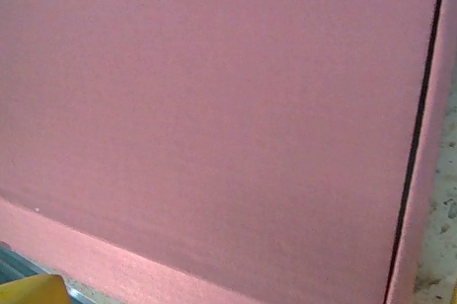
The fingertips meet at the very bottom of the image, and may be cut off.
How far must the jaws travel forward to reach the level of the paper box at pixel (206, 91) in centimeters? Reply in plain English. 4.4 centimeters more.
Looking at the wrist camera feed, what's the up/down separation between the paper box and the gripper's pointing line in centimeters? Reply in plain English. Around 3.7 centimeters up, I think.
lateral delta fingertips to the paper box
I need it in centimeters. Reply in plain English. Should be 1.5 centimeters left.
